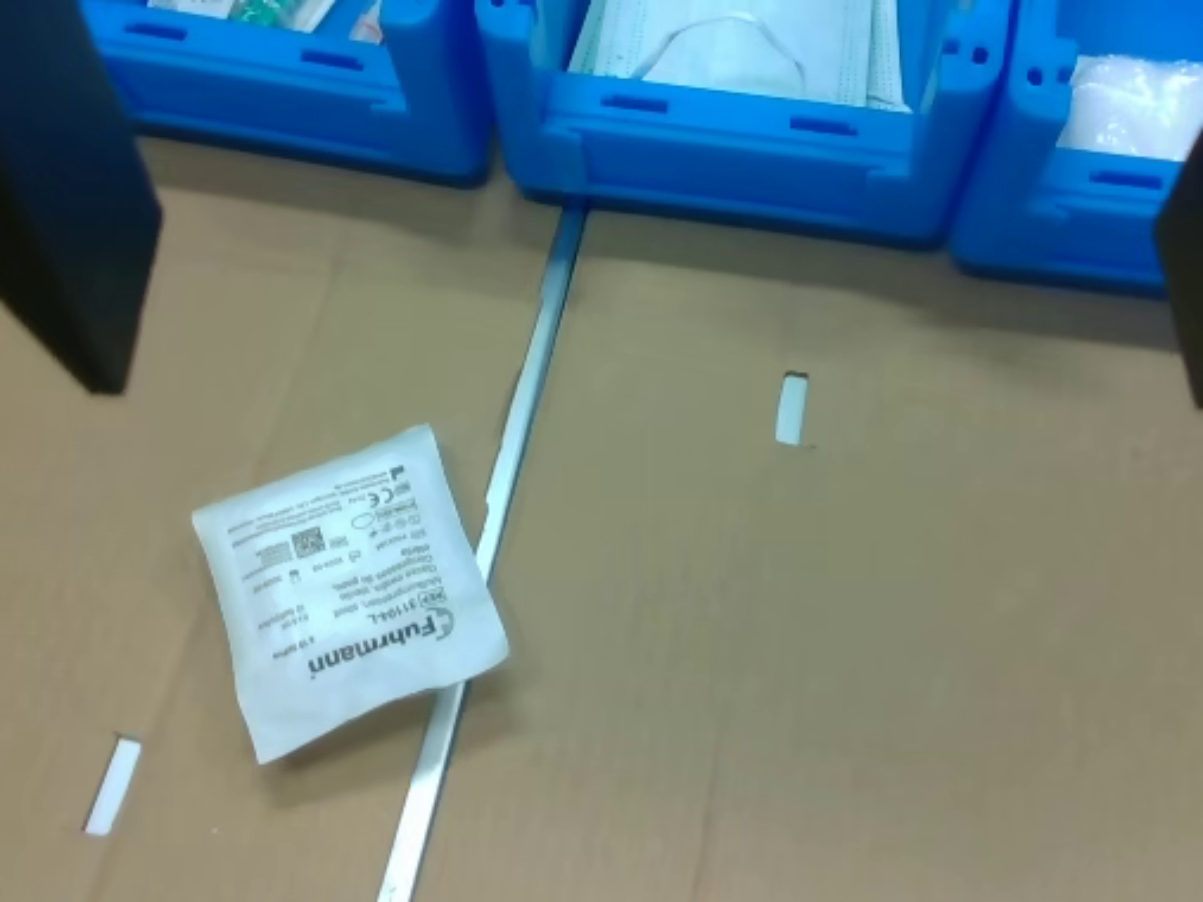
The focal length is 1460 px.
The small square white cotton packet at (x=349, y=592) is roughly 7.1 cm across.
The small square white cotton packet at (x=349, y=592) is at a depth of 40.9 cm.
